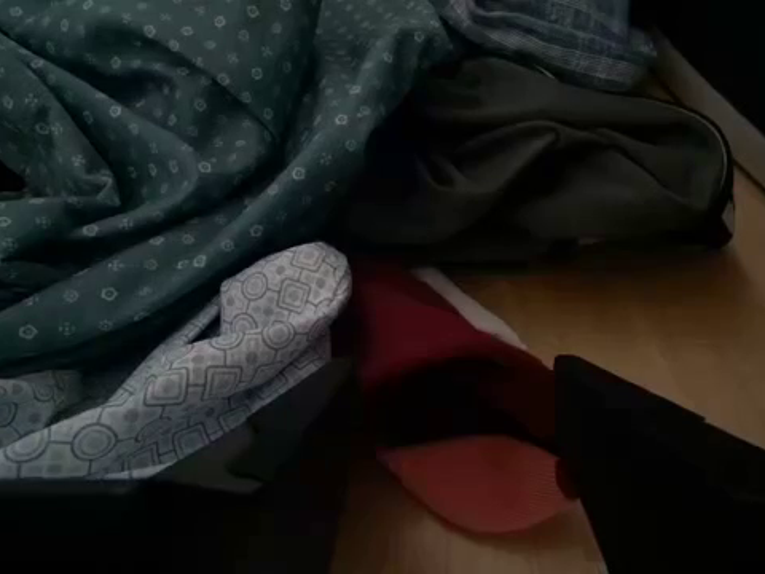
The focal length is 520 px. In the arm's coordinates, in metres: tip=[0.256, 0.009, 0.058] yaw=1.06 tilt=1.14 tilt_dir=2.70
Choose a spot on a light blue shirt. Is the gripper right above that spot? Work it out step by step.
Light blue shirt: pixel (164, 375)
Where the gripper would land: (466, 460)
Offset right in the picture ≈ -0.058 m
Offset up in the picture ≈ -0.004 m
Picture right, in the arm's axes = (cos(yaw), sin(yaw)) = (cos(1.06), sin(1.06)) = (0.489, 0.872)
Picture up, in the arm's axes = (-sin(yaw), cos(yaw)) = (-0.872, 0.489)
Move = offset right × picture right + offset up × picture up = -0.058 × (0.489, 0.872) + (-0.004) × (-0.872, 0.489) = (-0.025, -0.053) m
New position = tip + move = (0.256, 0.009) + (-0.025, -0.053) = (0.231, -0.044) m
Distance to move = √((-0.025)² + (-0.053)²) = 0.059 m
Lined up (within 0.02 m)? 0.059 ≥ 0.02, so no
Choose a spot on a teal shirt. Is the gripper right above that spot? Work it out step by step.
Teal shirt: pixel (131, 144)
Where the gripper would land: (466, 460)
Offset right in the picture ≈ -0.082 m
Offset up in the picture ≈ 0.063 m
Picture right, in the arm's axes = (cos(yaw), sin(yaw)) = (cos(1.06), sin(1.06)) = (0.489, 0.872)
Picture up, in the arm's axes = (-sin(yaw), cos(yaw)) = (-0.872, 0.489)
Move = offset right × picture right + offset up × picture up = -0.082 × (0.489, 0.872) + 0.063 × (-0.872, 0.489) = (-0.095, -0.041) m
New position = tip + move = (0.256, 0.009) + (-0.095, -0.041) = (0.161, -0.032) m
Distance to move = √((-0.095)² + (-0.041)²) = 0.103 m
Lined up (within 0.02 m)? 0.103 ≥ 0.02, so no
